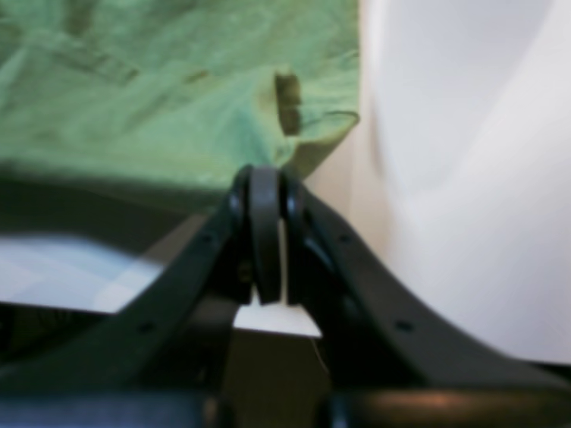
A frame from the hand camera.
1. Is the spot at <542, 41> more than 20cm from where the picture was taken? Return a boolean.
true
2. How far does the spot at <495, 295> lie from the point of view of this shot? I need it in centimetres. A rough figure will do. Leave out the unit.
22
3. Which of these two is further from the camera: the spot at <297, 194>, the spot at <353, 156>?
spot at <353, 156>
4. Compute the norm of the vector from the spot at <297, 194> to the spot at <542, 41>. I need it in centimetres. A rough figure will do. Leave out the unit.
26
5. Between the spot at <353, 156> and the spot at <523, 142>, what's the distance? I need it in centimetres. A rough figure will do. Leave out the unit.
13
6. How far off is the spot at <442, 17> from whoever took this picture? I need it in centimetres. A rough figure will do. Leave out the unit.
23
